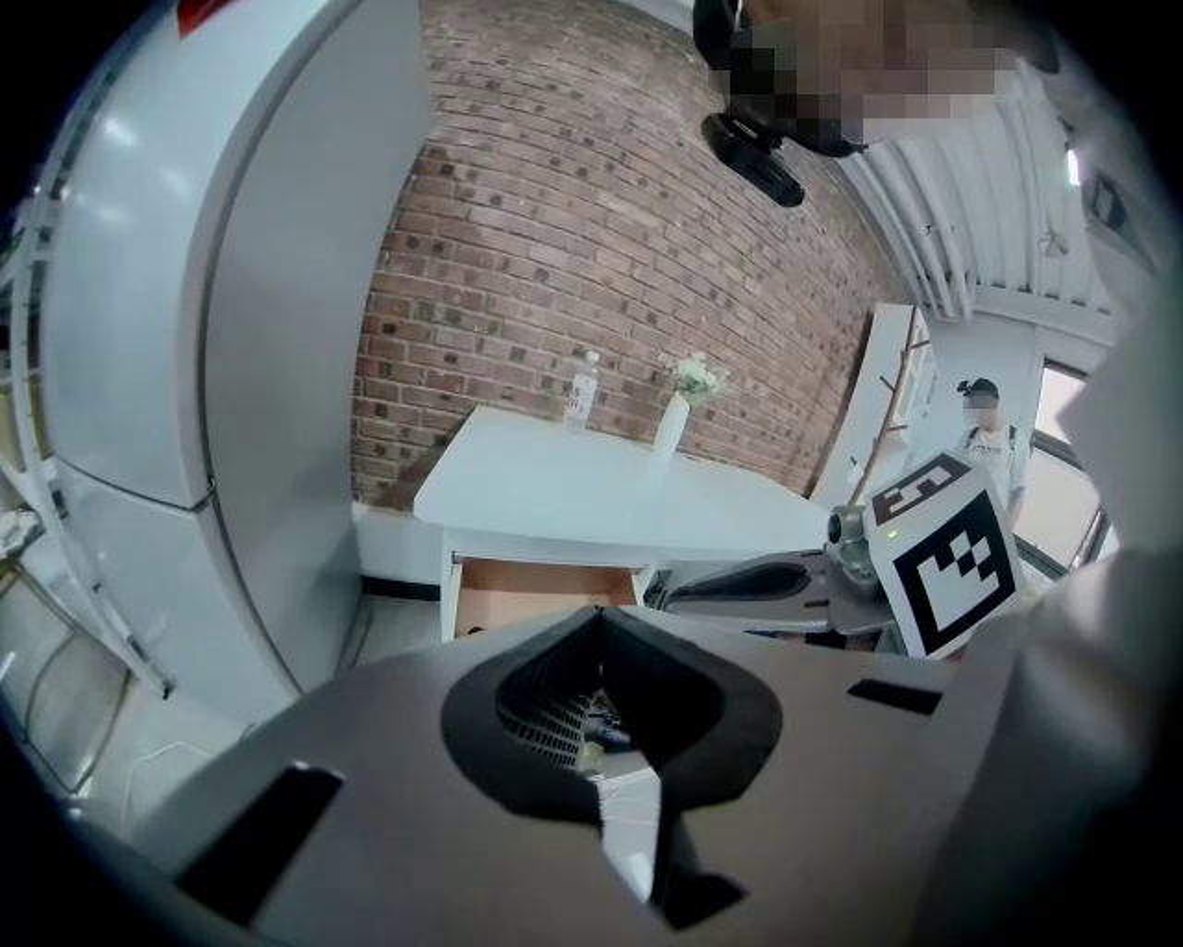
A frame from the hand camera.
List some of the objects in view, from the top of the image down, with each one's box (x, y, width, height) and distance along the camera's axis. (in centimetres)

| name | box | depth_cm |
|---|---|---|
| clear plastic bottle | [564, 351, 35, 82] | 70.7 |
| white flower bouquet | [660, 351, 68, 54] | 74.1 |
| white vase | [652, 392, 39, 69] | 82.0 |
| white cabinet | [414, 407, 414, 233] | 33.2 |
| wooden drawer | [455, 559, 183, 77] | 42.8 |

